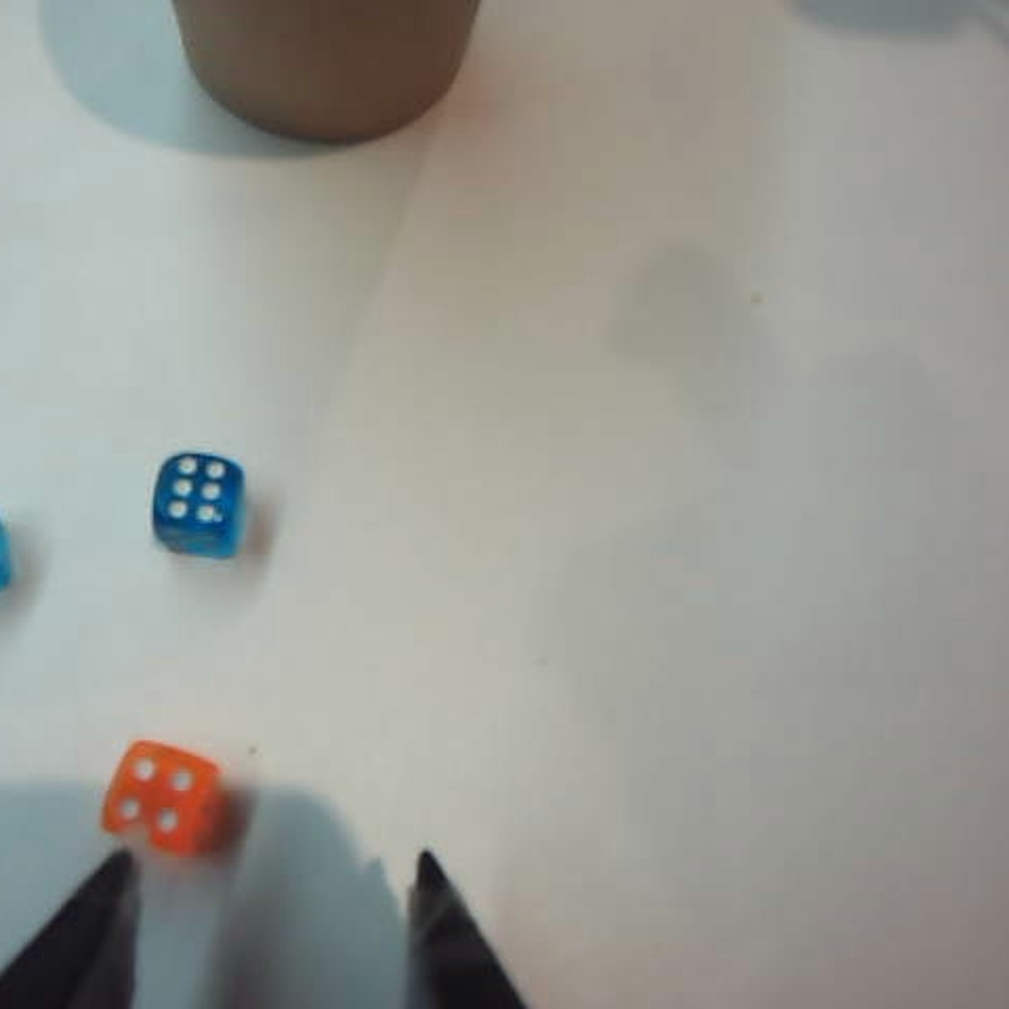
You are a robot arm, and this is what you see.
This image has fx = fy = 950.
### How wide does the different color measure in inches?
0.6

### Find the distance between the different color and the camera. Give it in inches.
4.6

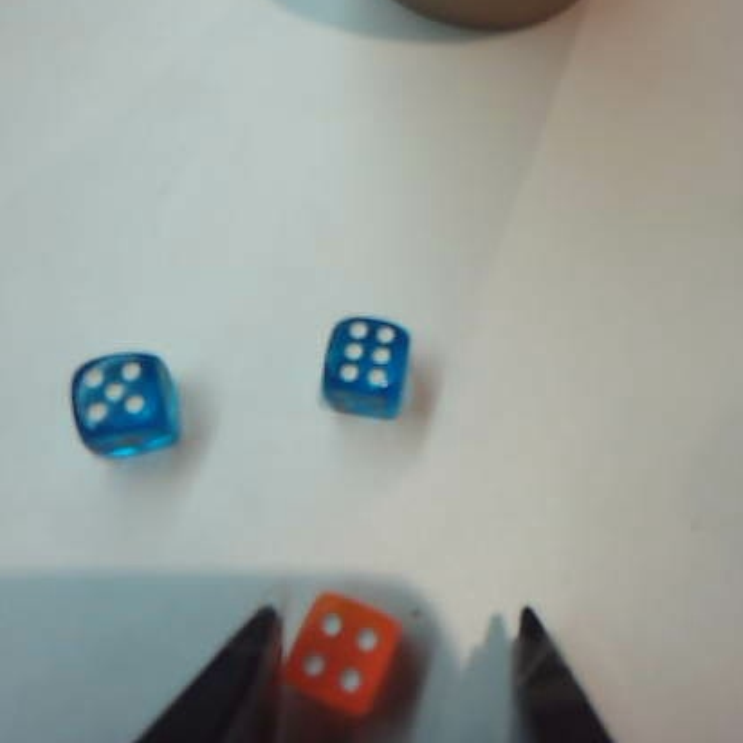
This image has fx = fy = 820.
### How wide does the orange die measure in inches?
0.5

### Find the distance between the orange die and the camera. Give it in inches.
4.0

